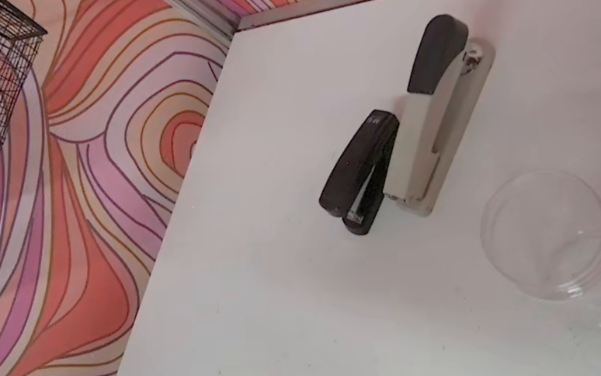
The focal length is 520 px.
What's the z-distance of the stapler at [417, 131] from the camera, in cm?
approximately 44.0 cm
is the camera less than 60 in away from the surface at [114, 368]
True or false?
true
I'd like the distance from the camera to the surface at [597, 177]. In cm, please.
approximately 38.4 cm
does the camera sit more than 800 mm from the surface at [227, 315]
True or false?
false
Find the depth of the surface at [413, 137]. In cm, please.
approximately 44.2 cm
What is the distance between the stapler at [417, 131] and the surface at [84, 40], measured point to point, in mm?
approximately 482 mm
